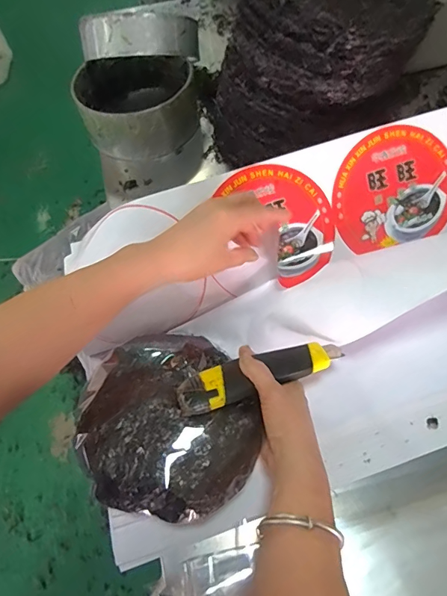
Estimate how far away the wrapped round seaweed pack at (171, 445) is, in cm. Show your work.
Edges: (75, 429), (263, 429)
Real span parallel to the image plane ≈ 16.8 cm
Apparent span = 263 − 75 = 188 px
Focal length ≈ 420 px
Distance = focal length × real span ÷ apparent span = 420 × 16.8 ÷ 188 = 37.5 cm
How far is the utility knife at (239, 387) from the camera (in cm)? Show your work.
Edges: (179, 404), (338, 347)
Real span parallel to the image plane ≈ 15.5 cm
Apparent span = √((338 − 179)² + (404 − 347)²) = 169 px
Distance = focal length × real span ÷ apparent span = 420 × 15.5 ÷ 169 = 38.5 cm
